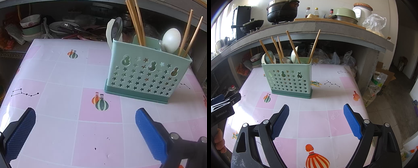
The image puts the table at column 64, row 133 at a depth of 8.9 inches.
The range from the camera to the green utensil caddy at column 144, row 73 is 10.4 inches.
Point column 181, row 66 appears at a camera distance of 9.2 inches.
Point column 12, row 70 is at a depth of 30.7 inches.
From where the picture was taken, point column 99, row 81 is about 13.7 inches away.
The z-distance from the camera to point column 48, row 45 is 17.7 inches.
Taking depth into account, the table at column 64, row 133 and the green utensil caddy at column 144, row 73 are 8.3 inches apart.
